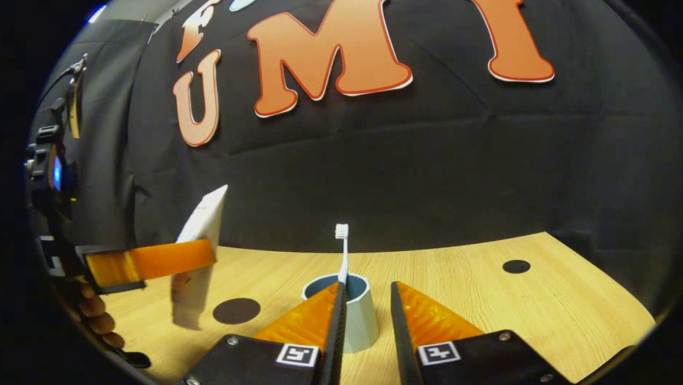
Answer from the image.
Query: Please compare the point at (x=511, y=45) and the point at (x=542, y=295) and say which is nearer to the camera.
[a] the point at (x=511, y=45)
[b] the point at (x=542, y=295)
Result: b
Query: What depth would a depth sensor at the camera report for the point at (x=197, y=105)?
[a] 0.545 m
[b] 0.251 m
Result: a
Query: Straight-line distance, the point at (x=509, y=197) to the point at (x=307, y=221)?
[a] 0.244 m
[b] 0.136 m
[c] 0.438 m
Result: c
Query: The point at (x=194, y=108) — depth?
[a] 2.075 m
[b] 1.074 m
[c] 0.288 m
[d] 0.556 m
Result: d
Query: Depth of the point at (x=509, y=197) from the viewer?
[a] 0.554 m
[b] 0.158 m
[c] 0.365 m
[d] 0.240 m
Result: c
Query: For this image, determine the depth of the point at (x=307, y=221).
[a] 1.054 m
[b] 0.527 m
[c] 0.264 m
Result: b
Query: For this image, determine the depth of the point at (x=358, y=68).
[a] 0.376 m
[b] 0.827 m
Result: a
